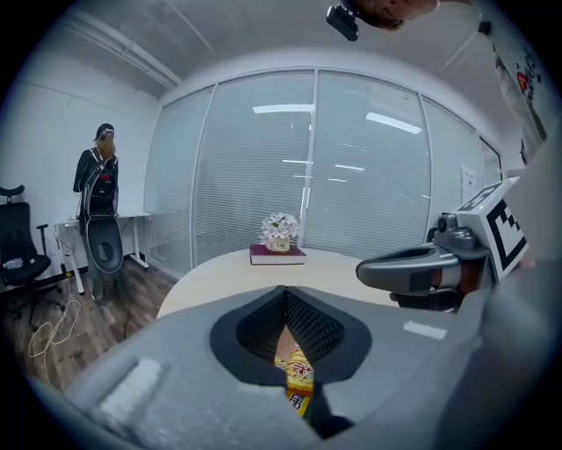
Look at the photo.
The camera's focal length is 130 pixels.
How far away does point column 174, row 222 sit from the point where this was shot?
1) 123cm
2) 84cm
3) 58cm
1) 123cm
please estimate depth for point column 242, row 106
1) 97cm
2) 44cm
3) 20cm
1) 97cm
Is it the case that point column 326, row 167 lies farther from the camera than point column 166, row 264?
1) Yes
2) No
2) No
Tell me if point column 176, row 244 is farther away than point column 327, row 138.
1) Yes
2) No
1) Yes
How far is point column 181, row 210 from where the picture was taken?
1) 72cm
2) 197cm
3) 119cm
3) 119cm
